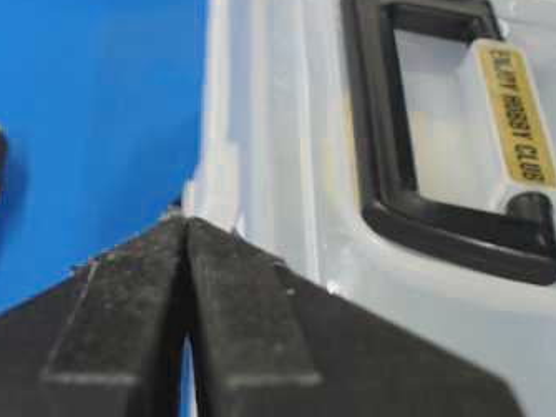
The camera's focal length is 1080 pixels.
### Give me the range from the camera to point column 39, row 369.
101 millimeters

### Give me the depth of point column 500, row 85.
426 millimeters

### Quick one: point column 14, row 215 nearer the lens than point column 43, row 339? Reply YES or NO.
NO

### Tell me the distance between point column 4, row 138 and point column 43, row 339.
363 millimeters

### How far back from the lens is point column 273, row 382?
99 millimeters

